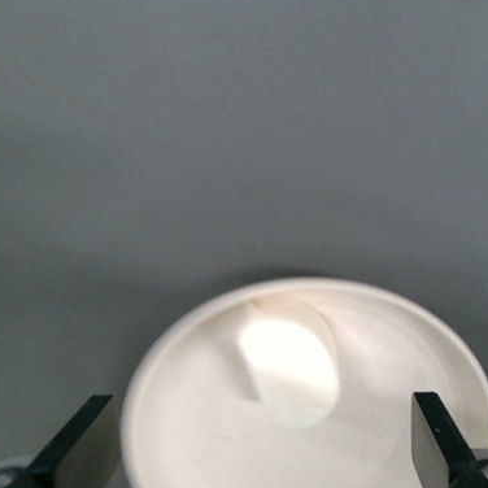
Query: If I wanted my jaws lined up with the bun, how far would I slide sideways? In mm, please. A rough figure will do. Don't use digits.
Result: Right seven millimetres
Query: Using the camera on my hand, how far up or down is the plate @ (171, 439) from where I point? In mm, please. A rough figure will do. Don't use digits.
Result: Down sixty-three millimetres
Query: Is the plate located on the left relative to the gripper in this image? (Y/N)
Result: Y
